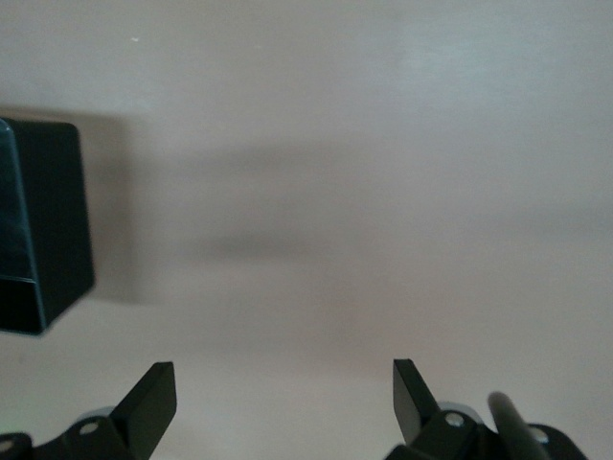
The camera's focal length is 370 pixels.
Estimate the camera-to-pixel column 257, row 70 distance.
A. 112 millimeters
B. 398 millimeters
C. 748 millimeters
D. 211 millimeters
B
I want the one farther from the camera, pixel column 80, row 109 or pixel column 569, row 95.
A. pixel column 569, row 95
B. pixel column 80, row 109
B
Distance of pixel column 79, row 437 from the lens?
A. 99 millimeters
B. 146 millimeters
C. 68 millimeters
A
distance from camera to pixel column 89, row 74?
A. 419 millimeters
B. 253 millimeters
A
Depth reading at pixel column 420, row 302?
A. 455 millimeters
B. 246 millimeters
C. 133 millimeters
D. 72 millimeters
A
